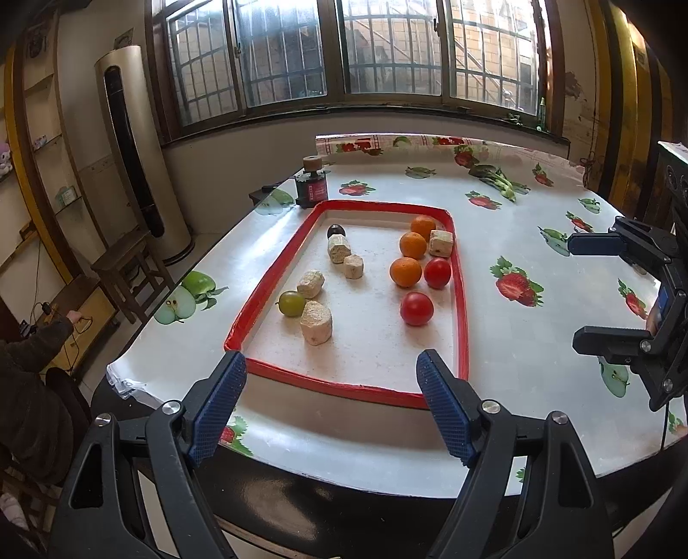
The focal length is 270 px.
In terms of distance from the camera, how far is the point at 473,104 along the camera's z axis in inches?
42.00

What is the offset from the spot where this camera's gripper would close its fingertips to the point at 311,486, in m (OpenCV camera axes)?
(-0.013, 0.101, 0.006)

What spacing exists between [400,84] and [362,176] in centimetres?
117.6

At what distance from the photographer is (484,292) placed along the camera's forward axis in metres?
0.273

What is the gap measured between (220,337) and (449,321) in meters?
0.237

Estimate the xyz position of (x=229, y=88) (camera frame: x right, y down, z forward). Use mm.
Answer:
(-726, -1392, 1426)

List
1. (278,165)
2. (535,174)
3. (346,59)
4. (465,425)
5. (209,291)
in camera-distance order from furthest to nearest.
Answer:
(278,165) > (346,59) > (535,174) > (209,291) > (465,425)

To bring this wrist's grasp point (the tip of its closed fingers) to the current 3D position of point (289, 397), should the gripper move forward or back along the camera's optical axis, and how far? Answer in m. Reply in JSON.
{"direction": "forward", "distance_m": 0.074}

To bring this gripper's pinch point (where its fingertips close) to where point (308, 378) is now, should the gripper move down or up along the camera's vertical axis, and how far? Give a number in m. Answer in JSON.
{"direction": "down", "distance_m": 0.037}

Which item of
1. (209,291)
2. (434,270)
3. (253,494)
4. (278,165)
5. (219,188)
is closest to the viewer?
(253,494)

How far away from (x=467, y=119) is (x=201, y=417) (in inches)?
61.02

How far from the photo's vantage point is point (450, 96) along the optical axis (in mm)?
1090

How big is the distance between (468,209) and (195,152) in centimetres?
188.4

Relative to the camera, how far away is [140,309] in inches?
48.02

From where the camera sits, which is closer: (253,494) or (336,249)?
(253,494)

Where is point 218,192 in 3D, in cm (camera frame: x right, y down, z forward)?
(-83.7, -67.1, 178.1)

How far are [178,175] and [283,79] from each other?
1.084 m

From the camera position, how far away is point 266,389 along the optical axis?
21.0cm

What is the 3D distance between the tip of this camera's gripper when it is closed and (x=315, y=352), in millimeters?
111

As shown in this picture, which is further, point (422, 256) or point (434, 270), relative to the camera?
point (422, 256)

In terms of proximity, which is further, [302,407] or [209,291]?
[209,291]

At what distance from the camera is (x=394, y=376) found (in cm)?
21.0

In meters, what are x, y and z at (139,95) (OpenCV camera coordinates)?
(-1.273, -1.246, 1.074)

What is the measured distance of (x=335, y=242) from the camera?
0.326 metres

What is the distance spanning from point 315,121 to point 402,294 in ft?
4.579

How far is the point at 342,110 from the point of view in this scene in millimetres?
1236

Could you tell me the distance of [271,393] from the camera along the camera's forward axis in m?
0.207
